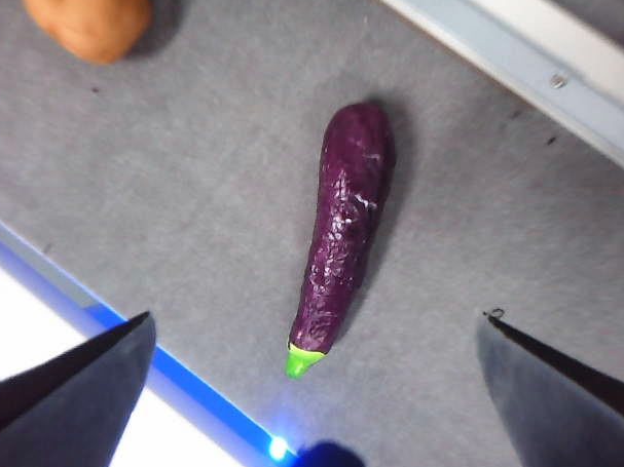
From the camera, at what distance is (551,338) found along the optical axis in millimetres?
281

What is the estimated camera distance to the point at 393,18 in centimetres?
26.9

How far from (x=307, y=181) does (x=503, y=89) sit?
0.12 m

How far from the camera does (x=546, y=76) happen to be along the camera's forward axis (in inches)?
8.76

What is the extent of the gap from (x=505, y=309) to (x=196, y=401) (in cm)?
21.8

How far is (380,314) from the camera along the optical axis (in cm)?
29.6

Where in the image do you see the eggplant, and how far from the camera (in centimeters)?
[343, 225], 25.6 centimeters

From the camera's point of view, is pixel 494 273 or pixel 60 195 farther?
pixel 60 195

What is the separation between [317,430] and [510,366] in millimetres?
235

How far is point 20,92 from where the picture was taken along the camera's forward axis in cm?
31.5

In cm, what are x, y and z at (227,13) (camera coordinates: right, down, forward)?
(-5.1, -13.4, 28.5)

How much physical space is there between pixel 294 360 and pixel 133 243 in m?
0.14

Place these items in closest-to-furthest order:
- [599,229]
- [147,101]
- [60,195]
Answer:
1. [599,229]
2. [147,101]
3. [60,195]

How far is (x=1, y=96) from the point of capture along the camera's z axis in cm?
31.8

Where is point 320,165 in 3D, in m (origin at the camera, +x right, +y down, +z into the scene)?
(0.005, -0.039, 0.266)

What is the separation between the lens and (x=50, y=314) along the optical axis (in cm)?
33.5

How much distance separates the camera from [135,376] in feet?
0.37

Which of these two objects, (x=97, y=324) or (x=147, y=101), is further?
(x=97, y=324)

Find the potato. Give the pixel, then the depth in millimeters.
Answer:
(87, 20), 248 millimeters
